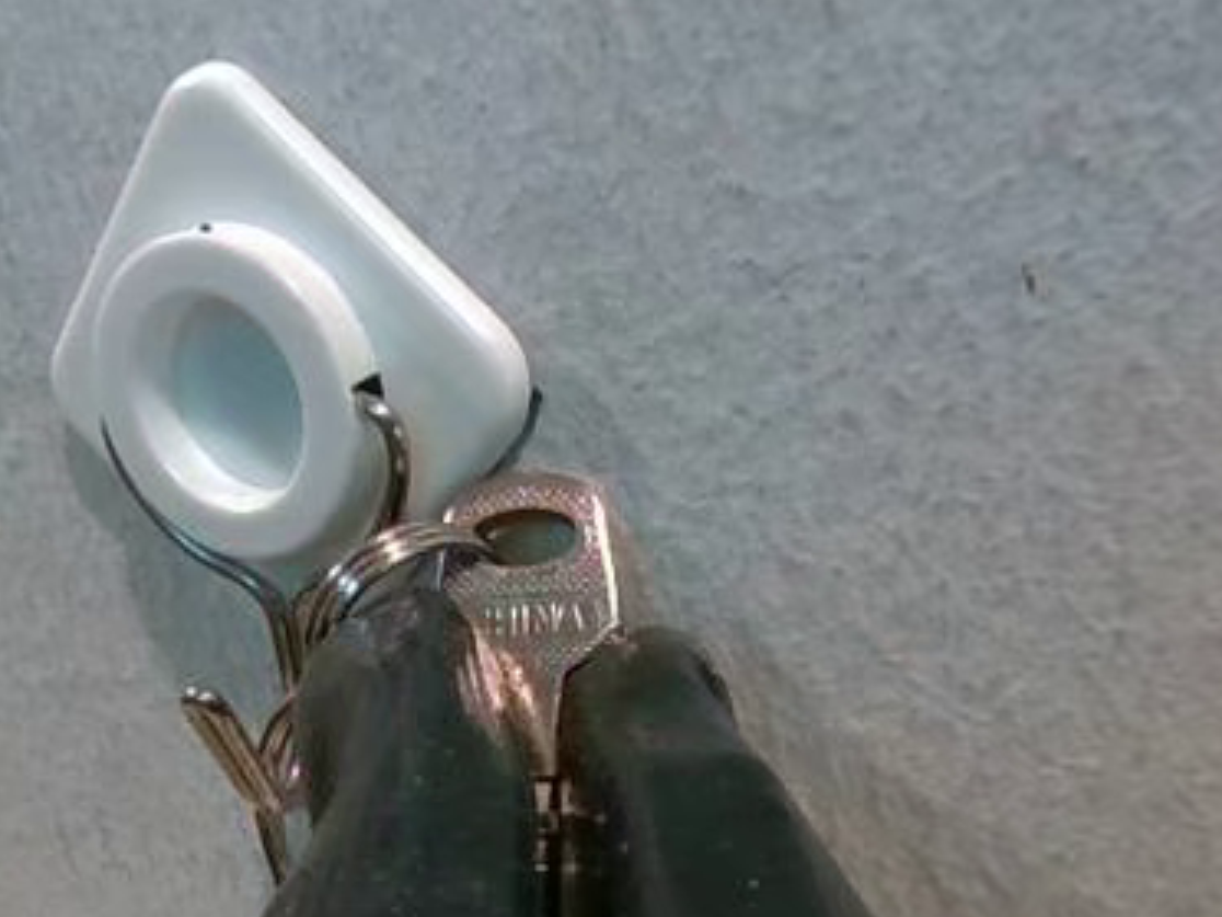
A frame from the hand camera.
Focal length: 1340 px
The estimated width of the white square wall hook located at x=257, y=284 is 4 centimetres.
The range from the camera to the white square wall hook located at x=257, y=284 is 12 centimetres.
